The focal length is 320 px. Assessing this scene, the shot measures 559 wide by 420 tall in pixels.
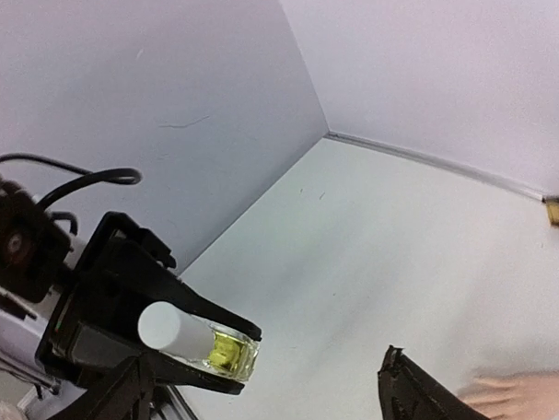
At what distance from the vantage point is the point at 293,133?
851 millimetres

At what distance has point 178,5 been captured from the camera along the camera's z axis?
1.752 ft

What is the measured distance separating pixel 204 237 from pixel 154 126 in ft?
0.985

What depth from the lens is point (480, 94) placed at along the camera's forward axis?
0.497 m

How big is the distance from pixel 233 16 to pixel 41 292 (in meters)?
0.700

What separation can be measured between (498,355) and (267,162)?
67.8cm

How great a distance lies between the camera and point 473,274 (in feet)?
1.508

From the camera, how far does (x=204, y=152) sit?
0.698 metres

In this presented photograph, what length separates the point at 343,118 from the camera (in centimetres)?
85.7

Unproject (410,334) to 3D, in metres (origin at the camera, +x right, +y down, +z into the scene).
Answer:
(0.205, 0.193, 0.440)

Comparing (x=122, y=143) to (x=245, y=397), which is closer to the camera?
(x=245, y=397)

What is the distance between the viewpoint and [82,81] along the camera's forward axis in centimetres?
47.5

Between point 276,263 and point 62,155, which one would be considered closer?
point 62,155

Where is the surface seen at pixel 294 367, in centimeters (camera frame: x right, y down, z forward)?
(2.6, 25.7, 47.4)

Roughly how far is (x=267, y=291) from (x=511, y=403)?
46.5 centimetres

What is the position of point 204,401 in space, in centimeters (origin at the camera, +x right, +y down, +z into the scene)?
(-12.8, 33.6, 47.7)

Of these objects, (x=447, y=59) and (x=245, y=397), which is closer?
(x=245, y=397)

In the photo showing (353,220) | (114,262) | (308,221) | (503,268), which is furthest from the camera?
(308,221)

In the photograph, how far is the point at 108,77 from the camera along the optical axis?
504 millimetres

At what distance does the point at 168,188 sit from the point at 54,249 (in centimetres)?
58.4

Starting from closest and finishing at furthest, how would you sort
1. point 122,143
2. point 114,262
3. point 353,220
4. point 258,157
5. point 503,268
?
point 114,262, point 503,268, point 122,143, point 353,220, point 258,157

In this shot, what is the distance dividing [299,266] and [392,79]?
45.3 centimetres

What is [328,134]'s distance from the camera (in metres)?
0.920
